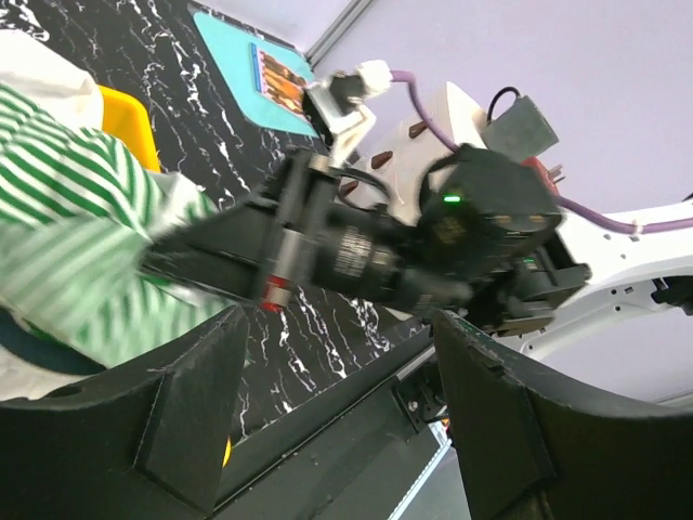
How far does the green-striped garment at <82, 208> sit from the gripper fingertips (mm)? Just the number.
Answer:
154
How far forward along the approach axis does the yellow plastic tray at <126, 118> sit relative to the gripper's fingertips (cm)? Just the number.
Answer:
30.8
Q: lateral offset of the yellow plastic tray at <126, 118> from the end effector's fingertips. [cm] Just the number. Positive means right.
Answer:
-22.8
